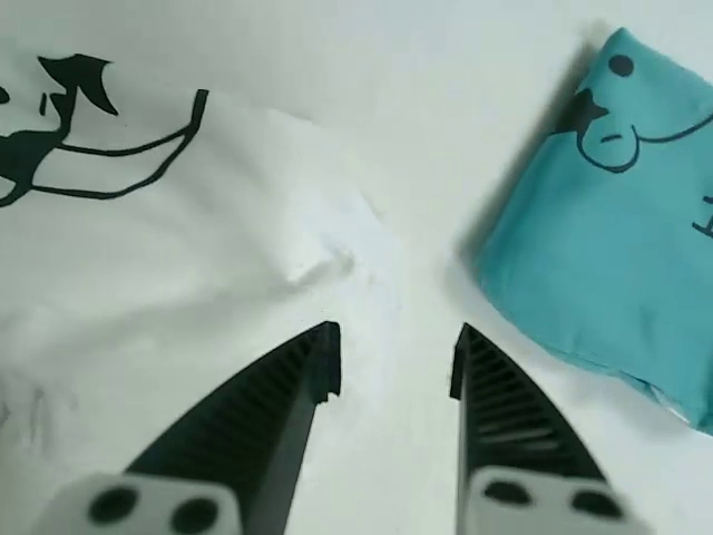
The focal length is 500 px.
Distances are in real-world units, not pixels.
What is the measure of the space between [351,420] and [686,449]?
0.176 metres

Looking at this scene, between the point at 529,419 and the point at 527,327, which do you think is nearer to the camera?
the point at 529,419

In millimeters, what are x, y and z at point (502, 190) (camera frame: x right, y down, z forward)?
(71, -33, 236)

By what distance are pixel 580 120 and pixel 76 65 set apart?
8.49 inches

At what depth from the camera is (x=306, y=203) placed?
227 millimetres

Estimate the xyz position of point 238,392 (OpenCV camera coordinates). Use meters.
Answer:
(-0.023, 0.027, 0.104)

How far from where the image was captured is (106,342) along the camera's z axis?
0.742ft

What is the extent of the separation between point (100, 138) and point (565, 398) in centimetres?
24.7

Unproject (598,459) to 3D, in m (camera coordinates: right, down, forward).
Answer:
(0.126, 0.101, 0.257)

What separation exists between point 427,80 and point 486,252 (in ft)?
0.266

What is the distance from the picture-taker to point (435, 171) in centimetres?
23.2

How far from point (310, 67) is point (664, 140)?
0.515 ft

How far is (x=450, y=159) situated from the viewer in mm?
232

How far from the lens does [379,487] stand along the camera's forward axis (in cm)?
24.6

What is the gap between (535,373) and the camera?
248mm

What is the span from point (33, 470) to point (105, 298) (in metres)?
0.087

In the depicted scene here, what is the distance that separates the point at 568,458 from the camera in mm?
85

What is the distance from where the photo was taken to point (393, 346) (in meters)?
0.239

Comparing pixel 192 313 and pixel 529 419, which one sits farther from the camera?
pixel 192 313

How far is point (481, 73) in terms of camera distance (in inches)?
9.02
